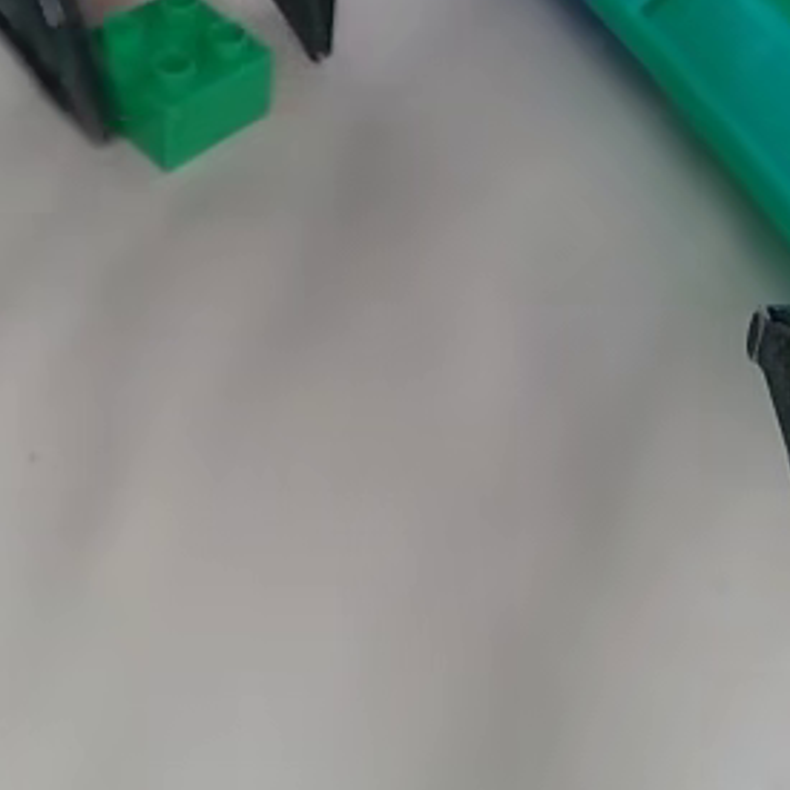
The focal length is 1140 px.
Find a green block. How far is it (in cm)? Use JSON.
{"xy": [182, 70], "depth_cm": 24.1}
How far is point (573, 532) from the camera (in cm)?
20.6
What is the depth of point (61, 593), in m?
0.192
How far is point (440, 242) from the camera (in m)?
0.252
